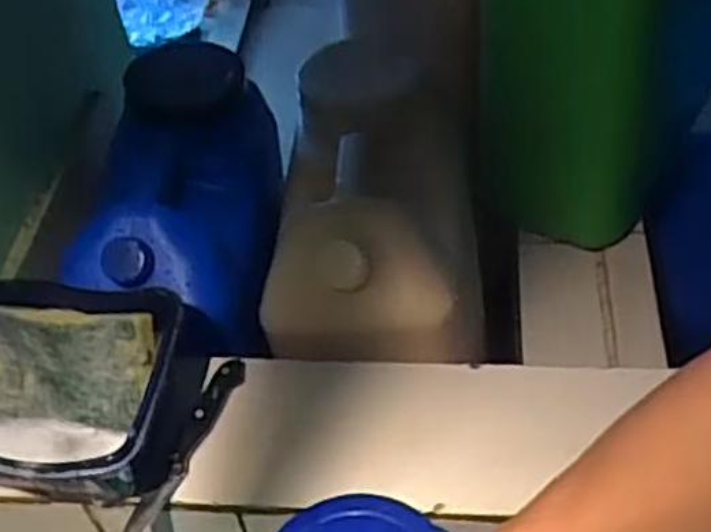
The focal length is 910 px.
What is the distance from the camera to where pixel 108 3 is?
1.096 m

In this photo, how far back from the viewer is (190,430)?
698 millimetres

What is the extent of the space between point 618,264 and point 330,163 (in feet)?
1.098

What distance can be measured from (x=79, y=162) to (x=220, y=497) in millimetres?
524

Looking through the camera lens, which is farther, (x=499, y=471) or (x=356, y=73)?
(x=356, y=73)

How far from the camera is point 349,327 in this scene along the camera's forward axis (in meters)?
0.743

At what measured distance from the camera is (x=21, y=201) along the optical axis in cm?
90.5

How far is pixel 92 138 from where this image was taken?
1.062 metres

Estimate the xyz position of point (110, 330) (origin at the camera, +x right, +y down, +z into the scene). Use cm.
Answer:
(-18.4, 4.8, 67.7)

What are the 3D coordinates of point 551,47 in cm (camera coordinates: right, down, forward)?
(18.2, -20.3, 85.7)

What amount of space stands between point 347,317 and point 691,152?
0.635m

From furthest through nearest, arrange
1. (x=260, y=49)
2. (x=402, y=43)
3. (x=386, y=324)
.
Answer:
(x=260, y=49) → (x=402, y=43) → (x=386, y=324)

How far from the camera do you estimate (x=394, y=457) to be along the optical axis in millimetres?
674

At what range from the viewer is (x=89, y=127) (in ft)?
3.471

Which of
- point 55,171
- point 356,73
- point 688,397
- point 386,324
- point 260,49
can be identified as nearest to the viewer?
point 688,397

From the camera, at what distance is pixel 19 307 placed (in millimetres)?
719

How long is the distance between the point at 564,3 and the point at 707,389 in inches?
19.42

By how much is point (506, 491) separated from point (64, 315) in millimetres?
360

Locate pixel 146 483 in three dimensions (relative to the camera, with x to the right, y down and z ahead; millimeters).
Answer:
(-156, 163, 670)

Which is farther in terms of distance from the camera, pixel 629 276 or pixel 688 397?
pixel 629 276

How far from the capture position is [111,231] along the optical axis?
0.762m

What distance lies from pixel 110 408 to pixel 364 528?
233 millimetres
